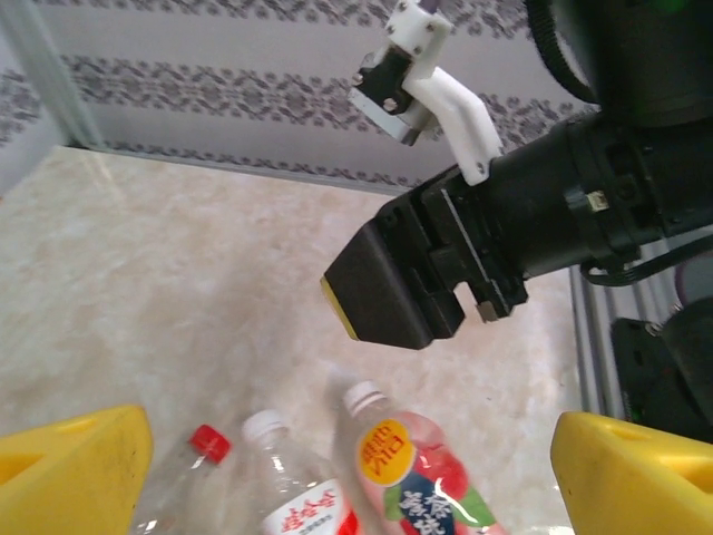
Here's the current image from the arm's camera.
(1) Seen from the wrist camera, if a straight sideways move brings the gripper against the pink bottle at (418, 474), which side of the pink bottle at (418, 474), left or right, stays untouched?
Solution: right
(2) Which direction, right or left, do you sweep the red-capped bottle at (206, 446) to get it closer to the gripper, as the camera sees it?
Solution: right
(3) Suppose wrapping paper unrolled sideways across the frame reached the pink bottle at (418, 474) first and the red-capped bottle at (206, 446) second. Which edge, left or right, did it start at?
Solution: right
